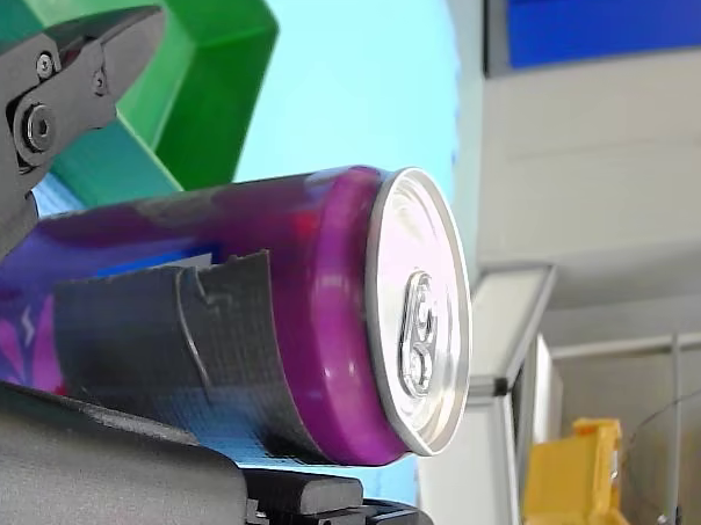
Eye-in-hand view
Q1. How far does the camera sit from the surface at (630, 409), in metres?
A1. 1.83

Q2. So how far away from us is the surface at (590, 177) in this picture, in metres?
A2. 2.03

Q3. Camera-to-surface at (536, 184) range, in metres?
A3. 2.08

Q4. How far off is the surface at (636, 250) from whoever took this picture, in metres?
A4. 1.90

